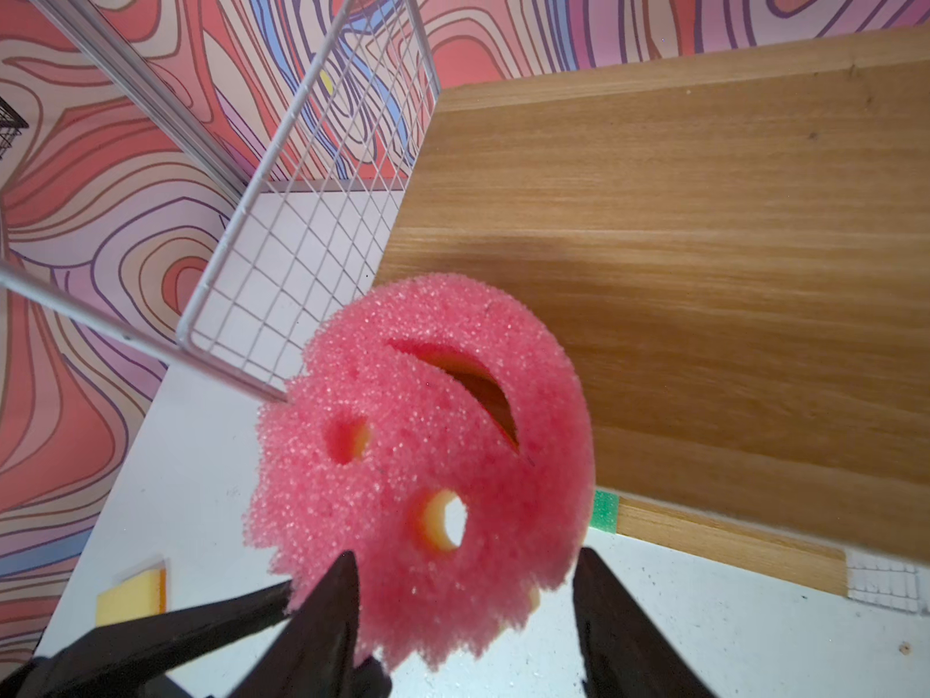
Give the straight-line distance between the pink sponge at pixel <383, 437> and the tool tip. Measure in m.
0.04 metres.
